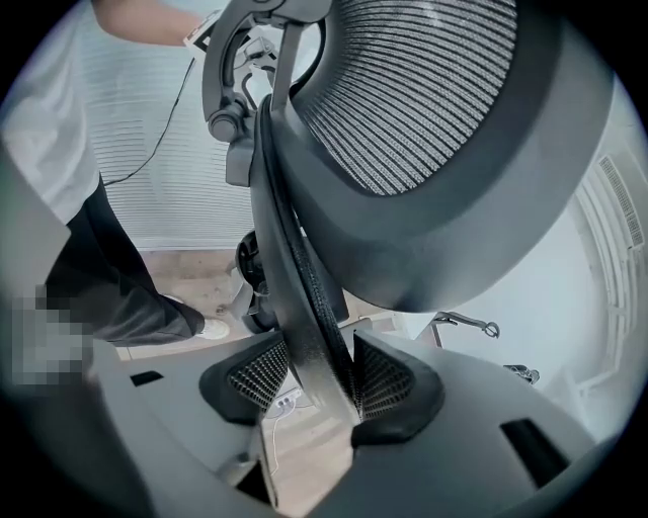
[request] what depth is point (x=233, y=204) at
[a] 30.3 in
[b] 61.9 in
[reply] a
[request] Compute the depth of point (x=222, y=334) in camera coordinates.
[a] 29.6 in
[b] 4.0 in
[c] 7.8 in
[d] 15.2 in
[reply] a
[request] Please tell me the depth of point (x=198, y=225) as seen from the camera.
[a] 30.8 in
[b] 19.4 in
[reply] a
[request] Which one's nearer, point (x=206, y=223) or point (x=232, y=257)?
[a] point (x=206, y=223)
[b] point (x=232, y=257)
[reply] a
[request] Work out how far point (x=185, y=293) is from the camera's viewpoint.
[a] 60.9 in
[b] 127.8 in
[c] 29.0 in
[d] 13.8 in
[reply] c
